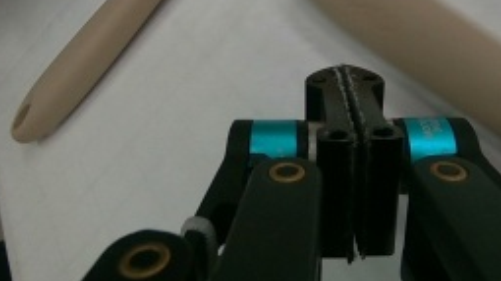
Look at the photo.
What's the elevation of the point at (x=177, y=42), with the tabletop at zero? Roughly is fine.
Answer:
approx. 0.00 m
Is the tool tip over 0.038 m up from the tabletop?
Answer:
no
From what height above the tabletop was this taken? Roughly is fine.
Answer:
approx. 0.11 m
